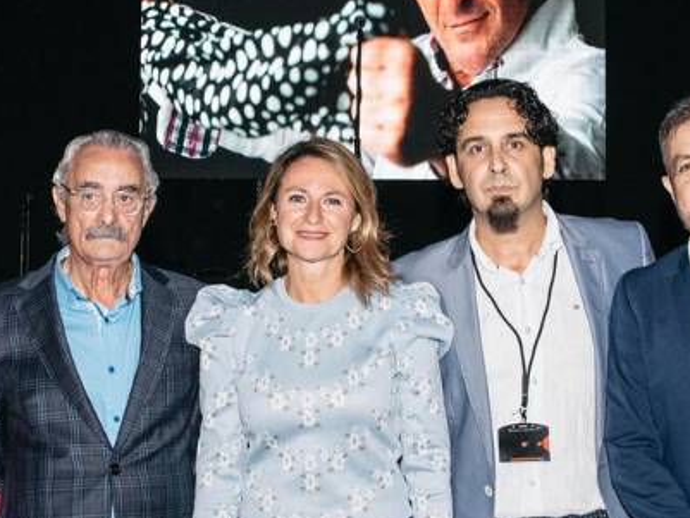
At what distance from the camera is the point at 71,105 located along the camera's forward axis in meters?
8.49

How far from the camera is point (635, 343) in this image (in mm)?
2285

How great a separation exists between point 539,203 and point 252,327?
703mm

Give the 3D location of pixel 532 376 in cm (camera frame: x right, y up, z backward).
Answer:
(39, -24, -240)

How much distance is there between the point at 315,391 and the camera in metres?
2.18

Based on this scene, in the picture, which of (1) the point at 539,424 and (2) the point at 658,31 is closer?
(1) the point at 539,424

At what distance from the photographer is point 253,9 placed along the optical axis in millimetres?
8143

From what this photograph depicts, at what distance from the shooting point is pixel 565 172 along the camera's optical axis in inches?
317

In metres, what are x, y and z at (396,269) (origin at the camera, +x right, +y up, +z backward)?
(0.11, -0.02, -2.56)

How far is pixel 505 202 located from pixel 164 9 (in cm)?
619

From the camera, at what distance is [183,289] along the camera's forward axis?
2.55 metres

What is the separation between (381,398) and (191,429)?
50cm

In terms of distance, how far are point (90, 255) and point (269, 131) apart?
19.1 feet

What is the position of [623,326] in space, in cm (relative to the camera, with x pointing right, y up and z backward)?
(56, -13, -232)

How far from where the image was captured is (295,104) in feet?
26.5

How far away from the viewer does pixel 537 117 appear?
2518 millimetres

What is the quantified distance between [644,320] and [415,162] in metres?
5.91

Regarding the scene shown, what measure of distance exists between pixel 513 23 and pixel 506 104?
5650 mm

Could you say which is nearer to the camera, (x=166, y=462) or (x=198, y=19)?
(x=166, y=462)

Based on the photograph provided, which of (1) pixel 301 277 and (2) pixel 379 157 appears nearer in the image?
(1) pixel 301 277

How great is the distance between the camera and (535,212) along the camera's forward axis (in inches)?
98.5
